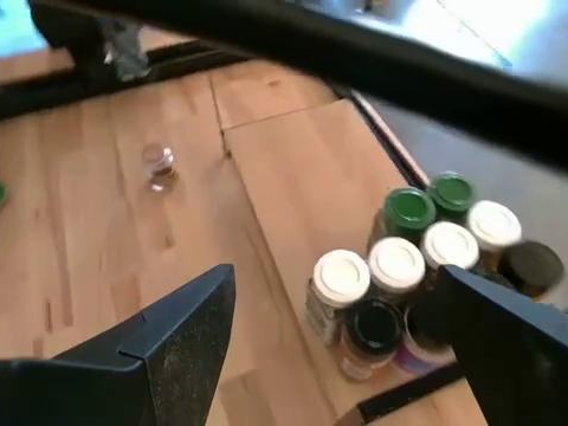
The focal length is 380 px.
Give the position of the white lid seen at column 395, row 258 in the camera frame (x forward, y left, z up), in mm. [312, -76, -35]
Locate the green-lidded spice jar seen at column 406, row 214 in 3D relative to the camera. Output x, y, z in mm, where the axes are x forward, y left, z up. [336, -91, 0]
